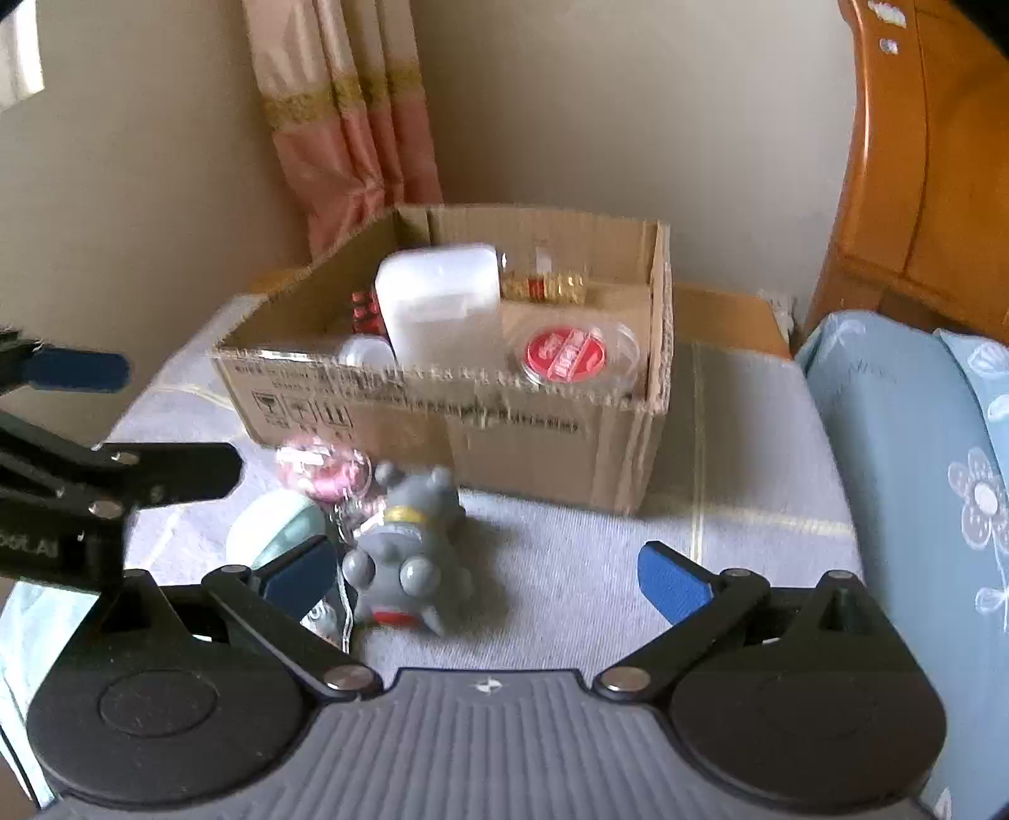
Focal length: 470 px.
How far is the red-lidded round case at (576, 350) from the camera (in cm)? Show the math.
True size: about 7.1 cm
Endpoints: (512, 341), (640, 359)
Size in the image = sqrt((640 - 512)^2 + (359 - 341)^2) = 129 px
Depth = focal length * true size / size in the image = 470 * 7.1 / 129 = 25.9 cm
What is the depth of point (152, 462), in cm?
10.0
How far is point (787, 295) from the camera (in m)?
0.771
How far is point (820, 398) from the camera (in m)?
0.559
